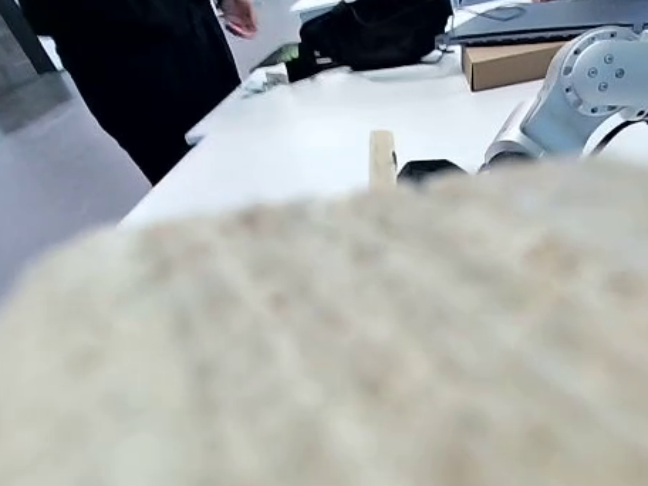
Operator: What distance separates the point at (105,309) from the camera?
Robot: 8.9cm
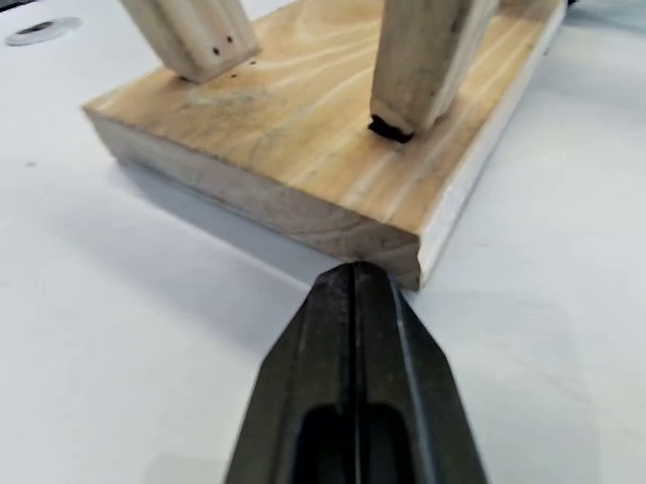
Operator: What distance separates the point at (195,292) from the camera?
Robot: 9.5cm
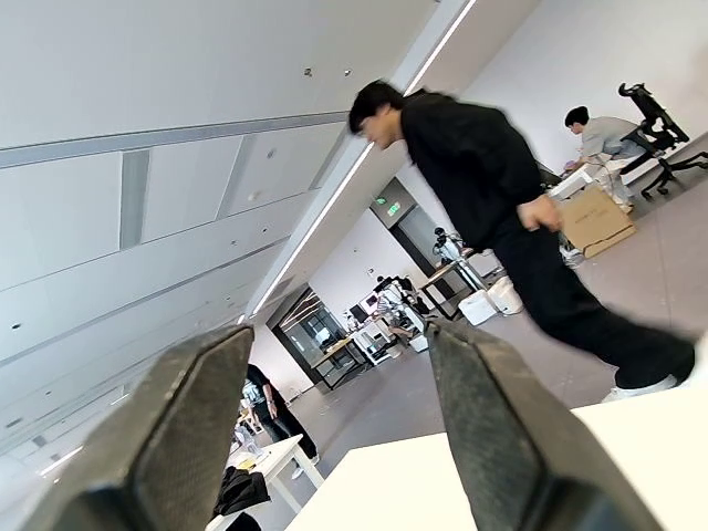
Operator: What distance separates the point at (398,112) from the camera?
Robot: 120.1cm
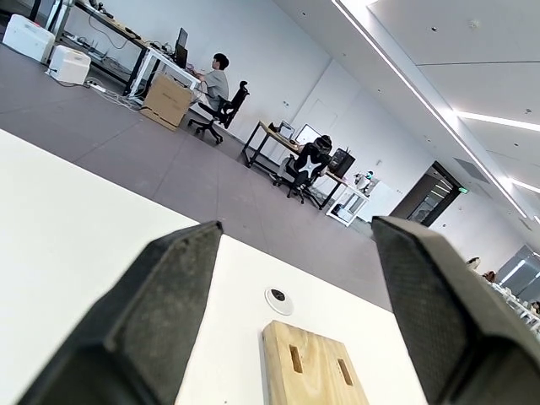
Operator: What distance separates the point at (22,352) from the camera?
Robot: 19.6cm
